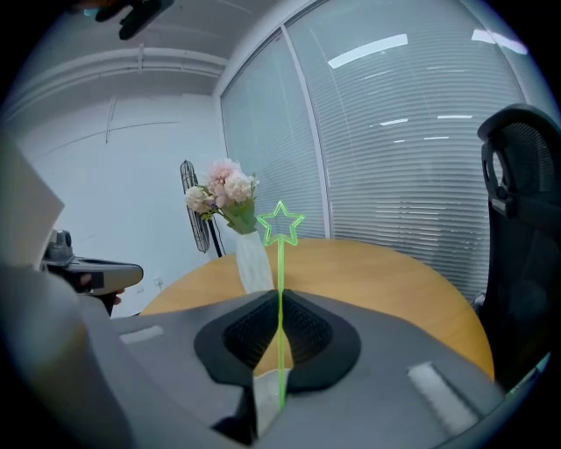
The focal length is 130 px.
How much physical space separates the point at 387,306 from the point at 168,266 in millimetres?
1768

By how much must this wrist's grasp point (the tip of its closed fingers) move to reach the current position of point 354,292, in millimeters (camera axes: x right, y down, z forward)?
(213, 140, 213)

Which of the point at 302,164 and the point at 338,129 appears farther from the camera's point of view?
the point at 302,164

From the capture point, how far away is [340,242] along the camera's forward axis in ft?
2.140

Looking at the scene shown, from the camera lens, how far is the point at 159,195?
42.89 inches

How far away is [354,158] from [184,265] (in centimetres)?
179.7

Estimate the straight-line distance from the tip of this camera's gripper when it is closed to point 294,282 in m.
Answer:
0.346

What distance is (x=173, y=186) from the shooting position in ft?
3.878

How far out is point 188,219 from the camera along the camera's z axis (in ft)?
4.264

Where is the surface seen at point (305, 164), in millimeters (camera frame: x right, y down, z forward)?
(147, -356, 749)

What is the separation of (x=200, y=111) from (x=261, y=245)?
206.7 cm

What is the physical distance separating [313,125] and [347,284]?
0.773 meters

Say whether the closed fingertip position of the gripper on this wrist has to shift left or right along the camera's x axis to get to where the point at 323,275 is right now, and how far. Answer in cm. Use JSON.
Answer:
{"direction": "right", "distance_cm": 15.0}

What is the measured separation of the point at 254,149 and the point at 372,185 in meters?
0.941

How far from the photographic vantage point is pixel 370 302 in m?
0.269

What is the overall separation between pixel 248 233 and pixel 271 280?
11.9 cm

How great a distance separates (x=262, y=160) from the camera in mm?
1002

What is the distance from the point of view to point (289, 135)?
76.1cm

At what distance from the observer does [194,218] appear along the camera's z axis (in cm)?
106.6

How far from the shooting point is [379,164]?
1.583 ft

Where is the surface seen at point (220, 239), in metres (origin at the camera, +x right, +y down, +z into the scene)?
(-0.695, 0.185, 1.437)

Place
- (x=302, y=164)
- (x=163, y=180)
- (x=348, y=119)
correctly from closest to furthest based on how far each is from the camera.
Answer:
(x=348, y=119)
(x=302, y=164)
(x=163, y=180)

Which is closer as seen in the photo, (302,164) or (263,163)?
(302,164)

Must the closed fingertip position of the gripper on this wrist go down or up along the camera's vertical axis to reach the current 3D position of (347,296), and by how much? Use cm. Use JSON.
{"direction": "down", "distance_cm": 14.5}

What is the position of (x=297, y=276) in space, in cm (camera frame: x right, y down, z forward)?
(5.8, 18.7, 44.6)

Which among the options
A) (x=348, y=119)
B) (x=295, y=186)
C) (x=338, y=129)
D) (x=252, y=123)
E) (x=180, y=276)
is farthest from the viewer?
(x=180, y=276)

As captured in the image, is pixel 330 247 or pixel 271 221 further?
pixel 271 221
